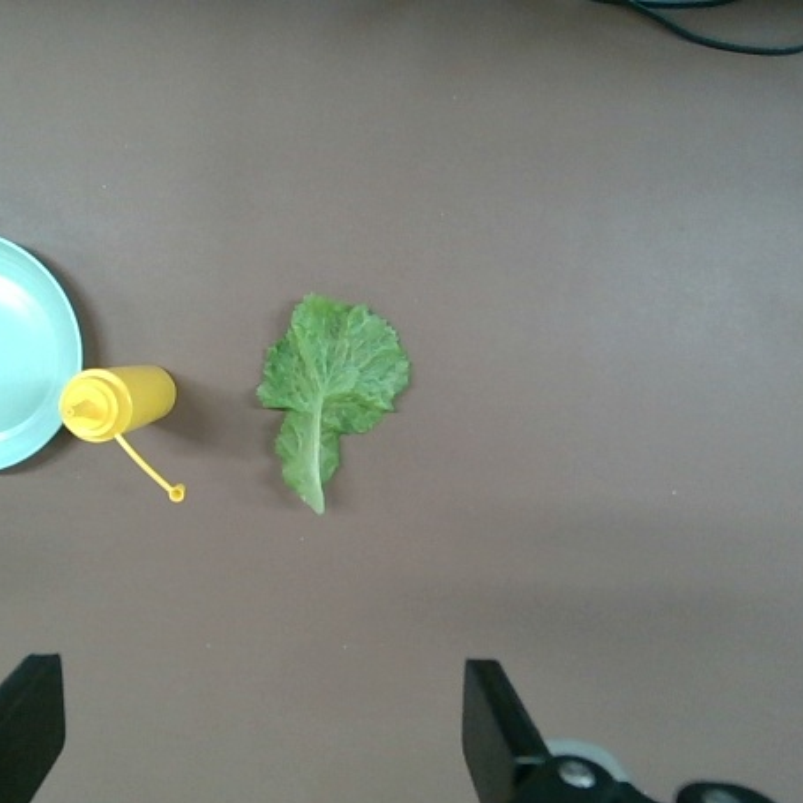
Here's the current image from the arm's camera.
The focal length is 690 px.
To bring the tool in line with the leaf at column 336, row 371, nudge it right.
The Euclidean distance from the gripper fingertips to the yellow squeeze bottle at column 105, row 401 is 29.8 cm.
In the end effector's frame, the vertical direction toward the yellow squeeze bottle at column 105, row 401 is up.
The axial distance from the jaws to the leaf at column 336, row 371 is 39.8 cm.
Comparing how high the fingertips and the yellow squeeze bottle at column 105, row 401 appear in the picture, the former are lower.
